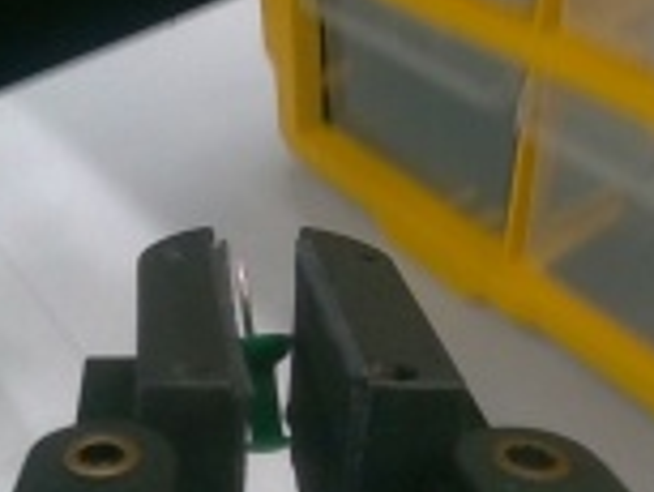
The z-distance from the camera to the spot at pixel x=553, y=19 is 302 millimeters.
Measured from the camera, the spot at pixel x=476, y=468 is 71 millimeters away.
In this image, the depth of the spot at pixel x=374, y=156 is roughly 423 millimeters.
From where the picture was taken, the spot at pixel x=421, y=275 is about 397 millimeters away.
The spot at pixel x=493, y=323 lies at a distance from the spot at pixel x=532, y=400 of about 39 millimeters.
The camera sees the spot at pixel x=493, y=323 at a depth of 377 millimeters.
